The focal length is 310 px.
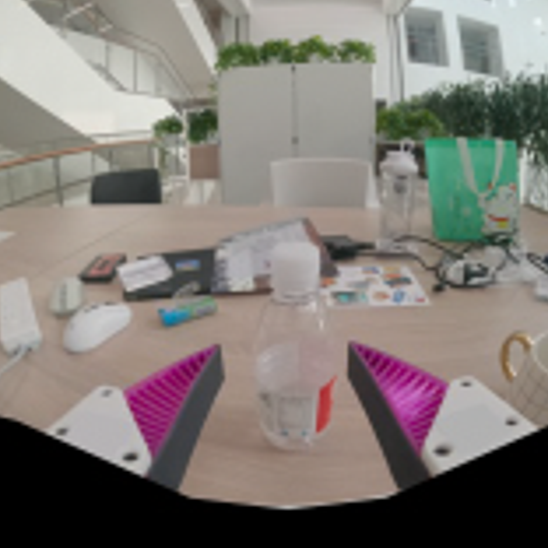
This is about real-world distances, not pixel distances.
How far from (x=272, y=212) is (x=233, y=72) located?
2.334 m

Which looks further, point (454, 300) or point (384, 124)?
point (384, 124)

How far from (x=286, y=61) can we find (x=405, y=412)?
318.9 cm

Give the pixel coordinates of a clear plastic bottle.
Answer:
[296, 342]

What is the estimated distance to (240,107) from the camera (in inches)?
104.48

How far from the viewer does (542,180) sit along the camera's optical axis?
2068mm

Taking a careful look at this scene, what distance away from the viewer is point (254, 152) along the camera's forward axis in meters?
2.838

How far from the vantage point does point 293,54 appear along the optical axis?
8.023ft

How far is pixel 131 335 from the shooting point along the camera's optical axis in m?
0.390

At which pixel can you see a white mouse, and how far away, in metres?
(100, 328), 0.359 metres

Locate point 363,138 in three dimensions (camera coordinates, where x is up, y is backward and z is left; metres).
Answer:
(1.274, -2.636, -0.854)

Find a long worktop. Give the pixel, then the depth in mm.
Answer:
(79, 240), 781 mm

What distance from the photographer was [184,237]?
78.5cm

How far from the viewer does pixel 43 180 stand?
334.1 centimetres

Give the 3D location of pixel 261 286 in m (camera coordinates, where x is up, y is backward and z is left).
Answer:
(-0.021, -0.503, 0.020)

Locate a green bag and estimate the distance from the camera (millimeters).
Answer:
[472, 184], 579 millimeters

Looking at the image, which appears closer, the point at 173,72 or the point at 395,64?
the point at 173,72

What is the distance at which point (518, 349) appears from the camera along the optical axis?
29.6 centimetres

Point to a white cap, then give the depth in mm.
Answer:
(296, 261), 175 mm

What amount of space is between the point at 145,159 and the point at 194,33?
117.01 inches

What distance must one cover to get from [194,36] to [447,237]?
6512 millimetres

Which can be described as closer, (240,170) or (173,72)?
(240,170)
